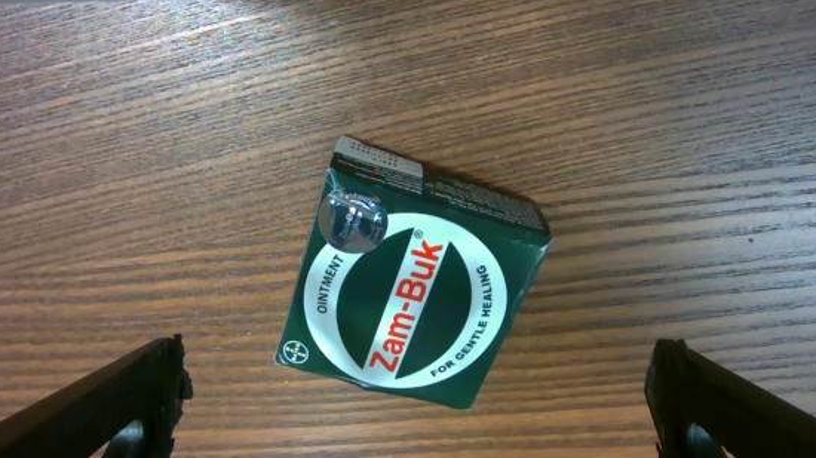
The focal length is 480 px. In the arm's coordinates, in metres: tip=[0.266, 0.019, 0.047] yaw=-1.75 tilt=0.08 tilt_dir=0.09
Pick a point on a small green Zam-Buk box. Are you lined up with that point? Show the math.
Small green Zam-Buk box: pixel (426, 249)
Spot straight below the gripper: (418, 276)
Offset right in the picture ≈ 0.002 m
Offset up in the picture ≈ 0.007 m
Picture right, in the arm's axes = (cos(yaw), sin(yaw)) = (cos(-1.75), sin(-1.75)) = (-0.178, -0.984)
Picture up, in the arm's axes = (-sin(yaw), cos(yaw)) = (0.984, -0.178)
Move = offset right * picture right + offset up * picture up = 0.002 * (-0.178, -0.984) + 0.007 * (0.984, -0.178) = (0.007, -0.003) m
Goal = tip + move = (0.266, 0.019) + (0.007, -0.003) = (0.273, 0.016) m
Distance to move = sqrt(0.007^2 + (-0.003)^2) = 0.008 m
Lined up (within 0.02 m)? 0.008 < 0.02, so yes
